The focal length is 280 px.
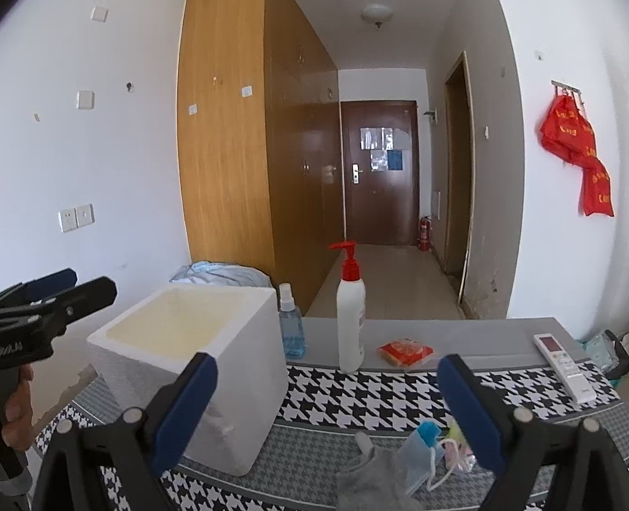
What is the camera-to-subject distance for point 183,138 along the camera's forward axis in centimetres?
145.1

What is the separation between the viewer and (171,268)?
1501 mm

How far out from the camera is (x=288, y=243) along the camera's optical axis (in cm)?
174.5

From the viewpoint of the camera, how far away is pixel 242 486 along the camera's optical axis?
221 millimetres

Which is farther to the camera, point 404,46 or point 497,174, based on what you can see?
point 404,46

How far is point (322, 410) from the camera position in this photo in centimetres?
33.5

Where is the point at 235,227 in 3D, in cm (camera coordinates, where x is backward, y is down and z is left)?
(-154.4, -16.0, 44.8)

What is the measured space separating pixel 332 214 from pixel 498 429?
309.0cm

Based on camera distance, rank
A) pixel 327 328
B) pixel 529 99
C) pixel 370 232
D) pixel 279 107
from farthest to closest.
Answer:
pixel 370 232 → pixel 279 107 → pixel 529 99 → pixel 327 328

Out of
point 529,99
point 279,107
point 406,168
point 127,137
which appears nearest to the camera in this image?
point 529,99

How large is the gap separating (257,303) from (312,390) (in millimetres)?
169

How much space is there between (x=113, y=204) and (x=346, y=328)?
125.3 centimetres

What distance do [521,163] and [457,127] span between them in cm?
148.4

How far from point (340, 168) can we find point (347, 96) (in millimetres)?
1064

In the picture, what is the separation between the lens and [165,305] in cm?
34.9

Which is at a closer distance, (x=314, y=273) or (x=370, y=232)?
(x=314, y=273)

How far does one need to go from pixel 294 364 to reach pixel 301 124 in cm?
187.7

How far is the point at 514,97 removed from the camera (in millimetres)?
948

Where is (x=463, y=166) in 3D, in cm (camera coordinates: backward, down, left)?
(-231.8, -87.7, -140.2)

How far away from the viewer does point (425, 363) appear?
1.325ft

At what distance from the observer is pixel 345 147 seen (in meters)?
3.633

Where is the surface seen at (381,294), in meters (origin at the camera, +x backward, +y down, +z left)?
(-2.404, 0.337, -0.591)

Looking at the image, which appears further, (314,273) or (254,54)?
(314,273)
